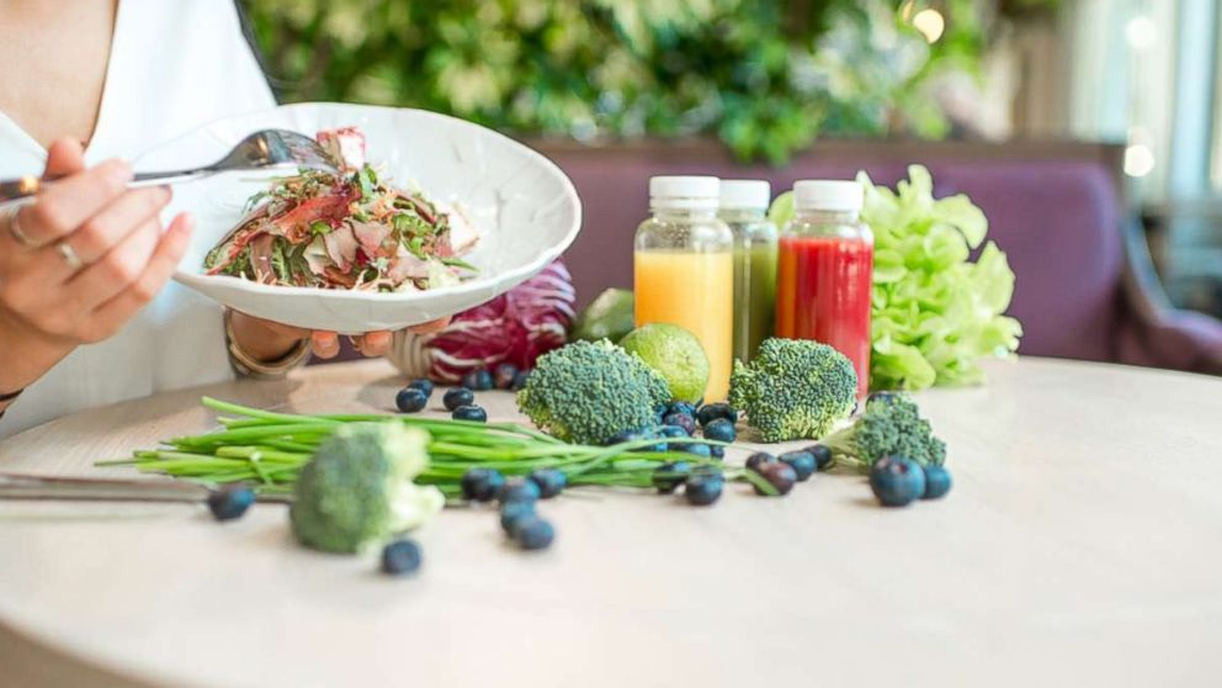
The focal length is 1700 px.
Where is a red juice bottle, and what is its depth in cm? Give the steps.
Pixel: (828, 271)
Endpoints: (821, 180), (857, 395)
Size in the image = √((857 - 821)² + (395 - 180)²) = 218 px
Actual size ≈ 12.7 cm
Depth = focal length × actual size / size in the image = 1700 × 12.7 / 218 = 99.0 cm
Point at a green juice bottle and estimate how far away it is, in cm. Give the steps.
Pixel: (750, 262)
Endpoints: (747, 179), (754, 354)
Size in the image = √((754 - 747)² + (354 - 179)²) = 175 px
Actual size ≈ 10.6 cm
Depth = focal length × actual size / size in the image = 1700 × 10.6 / 175 = 103.0 cm
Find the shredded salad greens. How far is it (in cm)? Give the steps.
Pixel: (345, 232)
Endpoints: (212, 249), (476, 234)
Size in the image = √((476 - 212)² + (249 - 234)²) = 264 px
Actual size ≈ 14.7 cm
Depth = focal length × actual size / size in the image = 1700 × 14.7 / 264 = 94.7 cm
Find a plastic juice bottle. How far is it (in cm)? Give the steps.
Pixel: (687, 270)
Endpoints: (670, 176), (712, 401)
Size in the image = √((712 - 670)² + (401 - 176)²) = 229 px
Actual size ≈ 13.2 cm
Depth = focal length × actual size / size in the image = 1700 × 13.2 / 229 = 98.0 cm
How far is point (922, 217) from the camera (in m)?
1.07
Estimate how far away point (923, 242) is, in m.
1.07
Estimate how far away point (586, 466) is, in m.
0.79
